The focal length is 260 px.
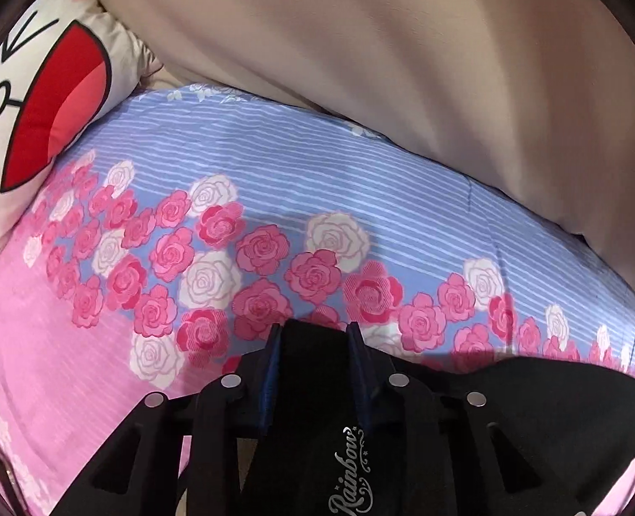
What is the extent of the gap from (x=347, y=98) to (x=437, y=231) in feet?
0.361

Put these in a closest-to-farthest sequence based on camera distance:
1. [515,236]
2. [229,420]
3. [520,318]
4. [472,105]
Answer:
[229,420] < [472,105] < [520,318] < [515,236]

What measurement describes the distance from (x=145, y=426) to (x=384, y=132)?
0.700 feet

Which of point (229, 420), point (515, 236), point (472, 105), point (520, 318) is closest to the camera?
point (229, 420)

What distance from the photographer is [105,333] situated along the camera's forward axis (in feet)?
0.372

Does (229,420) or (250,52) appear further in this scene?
(250,52)

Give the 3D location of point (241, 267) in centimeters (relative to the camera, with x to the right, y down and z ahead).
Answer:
(-4.2, 0.5, 13.8)

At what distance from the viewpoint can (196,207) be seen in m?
0.154

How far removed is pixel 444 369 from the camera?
119 millimetres

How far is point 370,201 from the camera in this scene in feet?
0.530

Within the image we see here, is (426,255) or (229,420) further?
(426,255)

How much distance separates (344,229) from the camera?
0.499ft

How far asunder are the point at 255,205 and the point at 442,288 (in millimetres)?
124

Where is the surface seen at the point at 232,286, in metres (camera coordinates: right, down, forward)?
(-0.045, 0.015, 0.133)

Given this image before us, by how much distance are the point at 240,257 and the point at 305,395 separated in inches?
3.19

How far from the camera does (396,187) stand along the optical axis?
0.167m

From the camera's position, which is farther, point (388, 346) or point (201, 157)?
point (201, 157)

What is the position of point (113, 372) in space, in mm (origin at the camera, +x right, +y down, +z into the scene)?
(-118, 65, 104)

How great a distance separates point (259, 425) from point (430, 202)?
163 millimetres

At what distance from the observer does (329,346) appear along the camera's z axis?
4.82 inches

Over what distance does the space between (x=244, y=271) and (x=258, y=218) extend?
3.4cm

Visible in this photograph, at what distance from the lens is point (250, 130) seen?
183mm

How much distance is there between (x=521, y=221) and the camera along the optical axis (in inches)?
6.41
